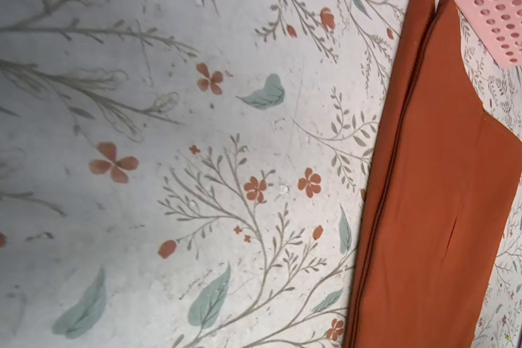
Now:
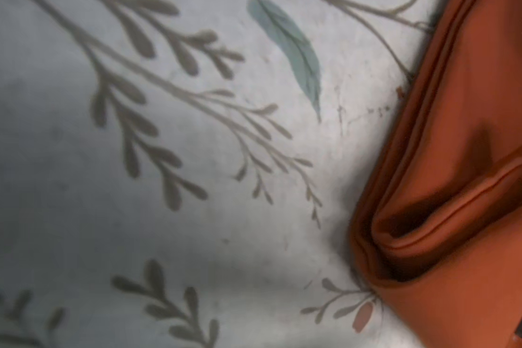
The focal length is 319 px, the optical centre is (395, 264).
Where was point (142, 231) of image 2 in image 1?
out of view
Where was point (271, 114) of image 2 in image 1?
out of view
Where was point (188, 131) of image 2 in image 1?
out of view
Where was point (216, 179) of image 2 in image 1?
out of view
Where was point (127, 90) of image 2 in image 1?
out of view
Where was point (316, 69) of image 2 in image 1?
out of view
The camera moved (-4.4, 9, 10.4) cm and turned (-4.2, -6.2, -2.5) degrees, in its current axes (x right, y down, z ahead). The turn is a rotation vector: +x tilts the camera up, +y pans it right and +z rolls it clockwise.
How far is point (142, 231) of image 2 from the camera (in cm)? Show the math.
Match in image 1: out of view, so can't triangulate
Depth ≈ 6.4 cm
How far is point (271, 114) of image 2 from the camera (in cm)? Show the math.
Match in image 1: out of view, so can't triangulate
Depth ≈ 7.8 cm
